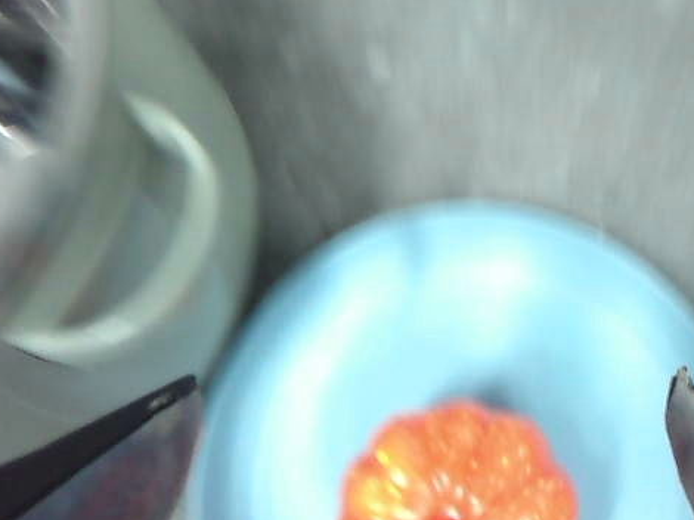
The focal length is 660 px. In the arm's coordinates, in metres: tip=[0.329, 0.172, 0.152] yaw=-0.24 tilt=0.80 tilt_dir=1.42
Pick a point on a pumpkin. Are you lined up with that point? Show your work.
Pumpkin: pixel (458, 505)
Going straight down, the gripper lands at: (457, 455)
Error right in the picture ≈ 0.000 m
Error up in the picture ≈ -0.014 m
Picture right, in the arm's axes = (cos(yaw), sin(yaw)) = (cos(-0.24), sin(-0.24)) = (0.971, -0.238)
Picture up, in the arm's axes = (-sin(yaw), cos(yaw)) = (0.238, 0.971)
Move = error right * picture right + error up * picture up = 0.000 * (0.971, -0.238) + (-0.014) * (0.238, 0.971) = (-0.003, -0.014) m
New position = tip + move = (0.329, 0.172) + (-0.003, -0.014) = (0.326, 0.158) m
Length of the move = sqrt((-0.003)^2 + (-0.014)^2) = 0.014 m
Lined up (within 0.02 m)? 0.014 < 0.02, so yes
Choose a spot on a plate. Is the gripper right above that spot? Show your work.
Plate: pixel (455, 297)
Going straight down, the gripper lands at: (457, 455)
Error right in the picture ≈ -0.003 m
Error up in the picture ≈ 0.072 m
Picture right, in the arm's axes = (cos(yaw), sin(yaw)) = (cos(-0.24), sin(-0.24)) = (0.971, -0.238)
Picture up, in the arm's axes = (-sin(yaw), cos(yaw)) = (0.238, 0.971)
Move = error right * picture right + error up * picture up = -0.003 * (0.971, -0.238) + 0.072 * (0.238, 0.971) = (0.014, 0.071) m
New position = tip + move = (0.329, 0.172) + (0.014, 0.071) = (0.343, 0.243) m
Length of the move = sqrt(0.014^2 + 0.071^2) = 0.072 m
Lined up (within 0.02 m)? 0.072 >= 0.02, so no
